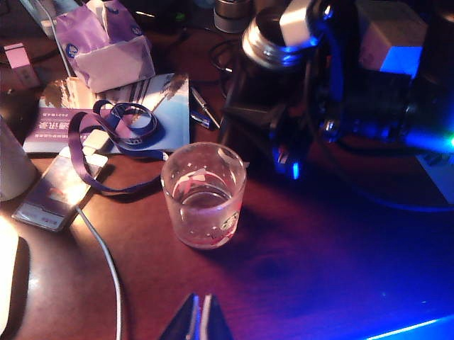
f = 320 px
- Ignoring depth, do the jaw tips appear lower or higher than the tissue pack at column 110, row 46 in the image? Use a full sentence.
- In the image, the jaw tips appear lower than the tissue pack at column 110, row 46.
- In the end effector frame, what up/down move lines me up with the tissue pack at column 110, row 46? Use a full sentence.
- In the tool frame, the up-or-down offset from the tool line to the tissue pack at column 110, row 46 is 1.7 centimetres up.
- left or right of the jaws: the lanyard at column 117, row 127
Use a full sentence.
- Relative to the end effector, the lanyard at column 117, row 127 falls on the left.
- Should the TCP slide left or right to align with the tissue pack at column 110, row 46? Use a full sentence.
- To bring the tool in line with the tissue pack at column 110, row 46, nudge it left.
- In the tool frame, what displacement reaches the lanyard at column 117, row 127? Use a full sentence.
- In the end effector's frame, the offset from the fingertips to the lanyard at column 117, row 127 is 14.7 centimetres left, 7.8 centimetres down and 33.5 centimetres forward.
